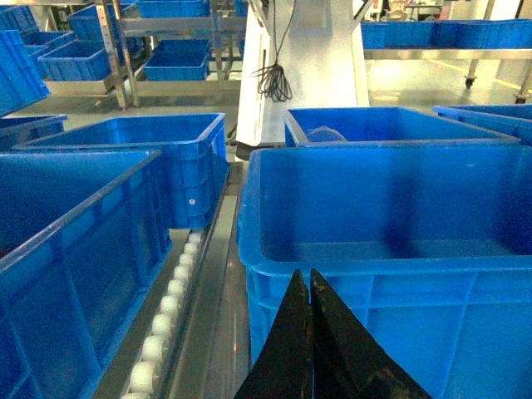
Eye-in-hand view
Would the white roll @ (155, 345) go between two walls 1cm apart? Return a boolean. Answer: False
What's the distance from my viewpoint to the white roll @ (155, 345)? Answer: It's roughly 37.4cm from the lens.
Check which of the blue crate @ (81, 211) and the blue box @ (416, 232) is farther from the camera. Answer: The blue box is further.
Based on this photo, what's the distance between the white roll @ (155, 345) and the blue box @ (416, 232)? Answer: About 42.2cm.
